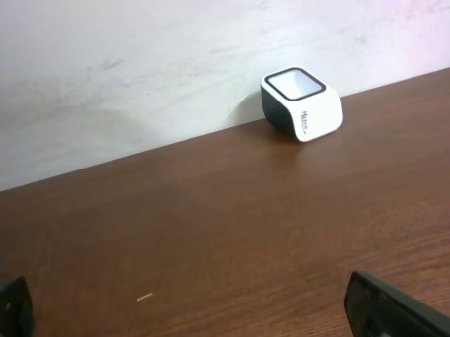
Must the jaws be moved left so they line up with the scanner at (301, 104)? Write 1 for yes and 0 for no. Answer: 0
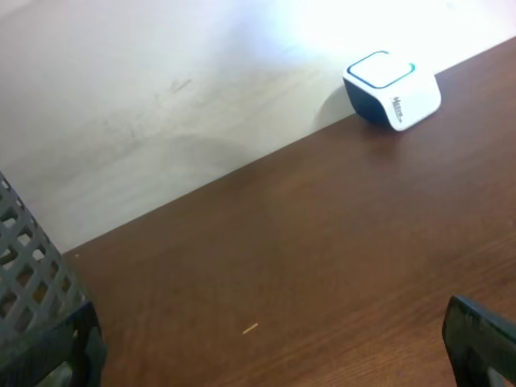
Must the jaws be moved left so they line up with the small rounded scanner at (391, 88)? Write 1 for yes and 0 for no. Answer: 0
